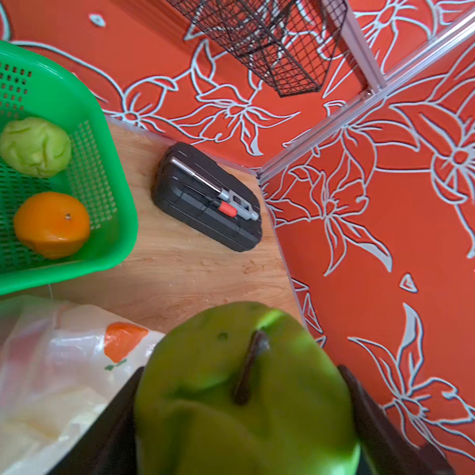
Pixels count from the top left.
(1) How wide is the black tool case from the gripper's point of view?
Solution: 14.0 centimeters
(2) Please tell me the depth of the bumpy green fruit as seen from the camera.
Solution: 7.0 centimeters
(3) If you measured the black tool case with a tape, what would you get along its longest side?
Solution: 24.8 centimeters
